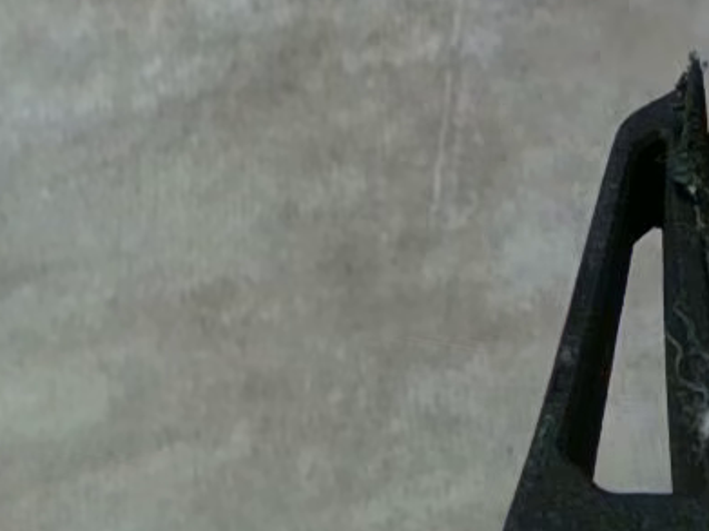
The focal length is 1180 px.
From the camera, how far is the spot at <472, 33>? 82.9cm
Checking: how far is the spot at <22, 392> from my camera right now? 80.3cm
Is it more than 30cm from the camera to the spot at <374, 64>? yes
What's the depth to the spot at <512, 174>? 78.2cm
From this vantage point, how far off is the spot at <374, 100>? 82.5cm
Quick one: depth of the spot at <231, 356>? 77.9cm
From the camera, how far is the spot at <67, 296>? 82.0cm
